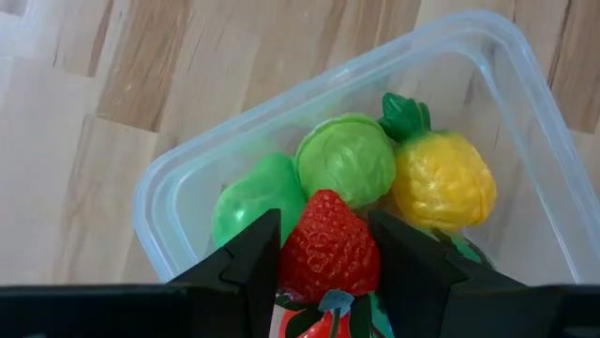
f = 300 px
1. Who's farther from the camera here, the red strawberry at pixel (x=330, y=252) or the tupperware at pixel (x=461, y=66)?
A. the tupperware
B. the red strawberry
A
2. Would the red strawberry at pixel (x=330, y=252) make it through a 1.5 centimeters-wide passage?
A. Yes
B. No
B
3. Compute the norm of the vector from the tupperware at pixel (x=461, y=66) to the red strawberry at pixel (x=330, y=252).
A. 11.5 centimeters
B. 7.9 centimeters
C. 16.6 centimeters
C
